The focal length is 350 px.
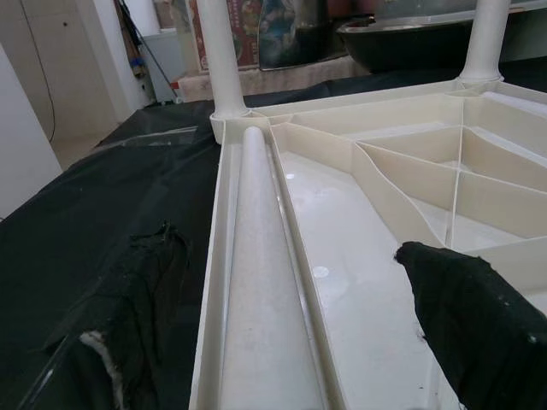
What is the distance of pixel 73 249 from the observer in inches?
10.60

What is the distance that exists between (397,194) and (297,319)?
0.126 m

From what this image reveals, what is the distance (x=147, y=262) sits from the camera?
76 mm

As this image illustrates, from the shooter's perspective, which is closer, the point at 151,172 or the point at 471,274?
the point at 471,274

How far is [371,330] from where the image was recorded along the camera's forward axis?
0.159 metres

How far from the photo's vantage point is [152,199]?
328 mm

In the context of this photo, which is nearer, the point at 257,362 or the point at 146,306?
the point at 146,306

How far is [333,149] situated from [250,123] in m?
0.128

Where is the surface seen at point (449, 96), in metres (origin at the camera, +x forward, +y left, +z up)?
(0.406, -0.208, 0.129)

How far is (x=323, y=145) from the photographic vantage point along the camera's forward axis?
1.125 feet

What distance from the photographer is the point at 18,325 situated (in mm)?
206

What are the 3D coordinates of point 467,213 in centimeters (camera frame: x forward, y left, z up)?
(23.3, -13.1, -0.5)

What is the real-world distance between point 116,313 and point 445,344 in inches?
2.80

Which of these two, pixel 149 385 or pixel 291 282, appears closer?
pixel 149 385

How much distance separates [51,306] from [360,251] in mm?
195

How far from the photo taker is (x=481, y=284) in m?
0.068

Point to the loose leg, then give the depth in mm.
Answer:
(256, 283), 148 mm

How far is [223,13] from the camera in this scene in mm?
394
